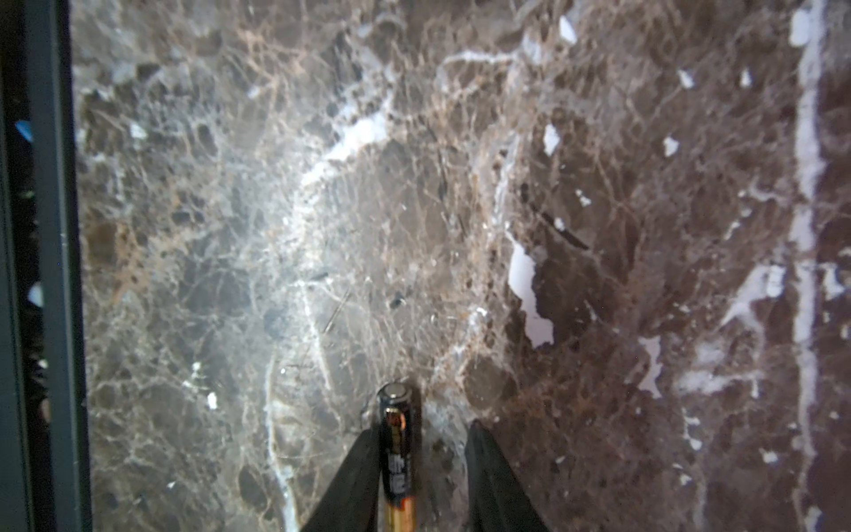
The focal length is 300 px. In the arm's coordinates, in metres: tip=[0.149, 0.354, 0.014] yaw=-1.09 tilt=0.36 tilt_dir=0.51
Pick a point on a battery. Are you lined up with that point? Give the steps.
Battery: pixel (394, 396)
Going straight down, the gripper lands at: (418, 440)
Error right in the image ≈ -0.007 m
Error up in the image ≈ 0.017 m
Image right, in the arm's axes = (cos(yaw), sin(yaw)) = (cos(-1.09), sin(-1.09)) = (0.462, -0.887)
Image up, in the arm's axes = (-sin(yaw), cos(yaw)) = (0.887, 0.462)
Move = error right × image right + error up × image up = -0.007 × (0.462, -0.887) + 0.017 × (0.887, 0.462) = (0.012, 0.014) m
Target = tip + move = (0.149, 0.354) + (0.012, 0.014) = (0.161, 0.368) m
Distance to move = √(0.012² + 0.014²) = 0.018 m
Lined up (within 0.02 m)? 0.018 < 0.02, so yes
